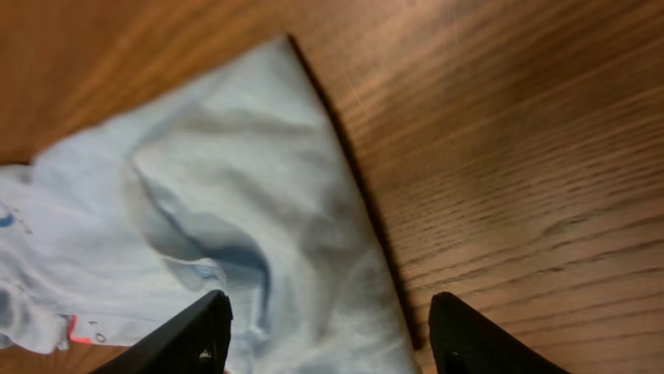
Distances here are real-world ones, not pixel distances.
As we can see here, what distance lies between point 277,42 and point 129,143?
11.6cm

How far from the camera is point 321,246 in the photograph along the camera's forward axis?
0.16m

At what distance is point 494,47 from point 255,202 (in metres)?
0.12

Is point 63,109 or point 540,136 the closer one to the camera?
point 540,136

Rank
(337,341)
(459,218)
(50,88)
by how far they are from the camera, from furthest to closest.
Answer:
1. (50,88)
2. (337,341)
3. (459,218)

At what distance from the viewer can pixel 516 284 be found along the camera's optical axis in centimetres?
15.1

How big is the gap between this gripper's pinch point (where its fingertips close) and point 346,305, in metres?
0.08

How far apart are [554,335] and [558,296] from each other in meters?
0.02

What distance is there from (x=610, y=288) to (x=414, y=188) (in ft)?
0.29

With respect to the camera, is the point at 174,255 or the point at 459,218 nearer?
the point at 459,218

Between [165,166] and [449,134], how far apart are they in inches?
5.61

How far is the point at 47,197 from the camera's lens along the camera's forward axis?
0.26m

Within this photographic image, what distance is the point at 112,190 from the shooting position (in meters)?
0.22

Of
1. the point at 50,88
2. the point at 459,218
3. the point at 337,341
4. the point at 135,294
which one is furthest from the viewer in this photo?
the point at 135,294

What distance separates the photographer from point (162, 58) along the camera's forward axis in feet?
0.54

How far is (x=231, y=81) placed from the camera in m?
0.16

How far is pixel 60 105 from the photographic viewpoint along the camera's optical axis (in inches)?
8.13

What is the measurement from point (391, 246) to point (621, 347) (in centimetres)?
10.7

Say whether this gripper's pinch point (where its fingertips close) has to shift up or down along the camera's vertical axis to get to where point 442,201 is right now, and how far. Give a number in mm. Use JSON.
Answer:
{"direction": "up", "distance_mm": 28}

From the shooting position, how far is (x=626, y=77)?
0.348 ft

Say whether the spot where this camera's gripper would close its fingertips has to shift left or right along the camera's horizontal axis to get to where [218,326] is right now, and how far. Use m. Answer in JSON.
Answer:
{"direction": "left", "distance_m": 0.028}

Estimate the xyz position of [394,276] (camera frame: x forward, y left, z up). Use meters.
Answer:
(0.173, -0.034, -0.047)

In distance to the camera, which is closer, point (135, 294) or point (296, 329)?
point (296, 329)

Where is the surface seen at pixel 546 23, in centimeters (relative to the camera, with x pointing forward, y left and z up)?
(10.7, -7.0, 5.2)

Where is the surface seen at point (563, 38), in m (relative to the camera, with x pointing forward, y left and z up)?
(0.107, -0.076, 0.047)

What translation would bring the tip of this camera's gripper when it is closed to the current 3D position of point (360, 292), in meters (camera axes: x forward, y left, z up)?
(0.071, -0.016, -0.018)

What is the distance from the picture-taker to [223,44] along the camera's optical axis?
150mm
